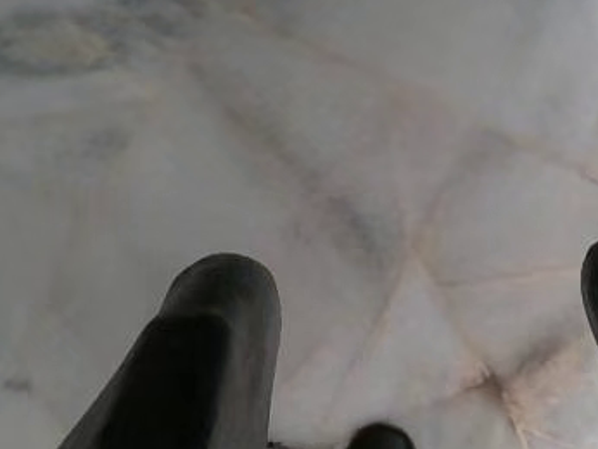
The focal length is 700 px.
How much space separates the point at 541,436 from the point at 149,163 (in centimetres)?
45.5

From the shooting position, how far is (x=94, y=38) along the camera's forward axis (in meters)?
0.752

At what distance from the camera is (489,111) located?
664mm

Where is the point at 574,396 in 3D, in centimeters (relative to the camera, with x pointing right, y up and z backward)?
(24.9, -15.6, -60.3)

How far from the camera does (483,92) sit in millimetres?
668

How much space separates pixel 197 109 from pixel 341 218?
0.596 feet

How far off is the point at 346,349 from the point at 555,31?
1.202ft

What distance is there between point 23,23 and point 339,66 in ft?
1.141

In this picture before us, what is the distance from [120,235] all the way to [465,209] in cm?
33.6

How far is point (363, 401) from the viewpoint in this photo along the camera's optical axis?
63.5 centimetres

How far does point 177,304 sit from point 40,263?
671 millimetres

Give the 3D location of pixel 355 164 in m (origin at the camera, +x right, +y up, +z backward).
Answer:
(0.055, 0.056, -0.675)

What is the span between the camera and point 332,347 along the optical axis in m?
0.649

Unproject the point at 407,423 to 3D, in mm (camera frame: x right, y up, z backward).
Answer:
(100, -184, -625)

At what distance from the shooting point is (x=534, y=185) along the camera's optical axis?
0.644 meters

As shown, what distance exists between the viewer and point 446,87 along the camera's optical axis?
0.675m

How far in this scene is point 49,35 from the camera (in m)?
0.768

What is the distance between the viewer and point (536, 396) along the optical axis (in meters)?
0.609
